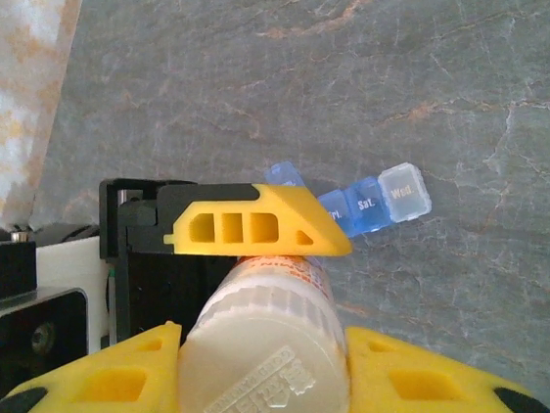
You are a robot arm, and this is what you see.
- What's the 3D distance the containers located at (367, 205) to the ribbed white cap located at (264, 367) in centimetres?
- 23.2 cm
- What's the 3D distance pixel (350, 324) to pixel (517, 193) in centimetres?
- 16.3 cm
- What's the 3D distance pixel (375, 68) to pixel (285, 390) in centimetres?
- 29.4 cm
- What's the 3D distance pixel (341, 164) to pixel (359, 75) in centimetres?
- 7.7 cm
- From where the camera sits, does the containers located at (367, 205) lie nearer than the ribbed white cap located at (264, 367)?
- no
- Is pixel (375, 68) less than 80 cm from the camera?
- yes
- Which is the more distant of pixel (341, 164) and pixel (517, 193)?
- pixel (341, 164)
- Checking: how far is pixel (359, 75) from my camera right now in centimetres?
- 32.6 cm
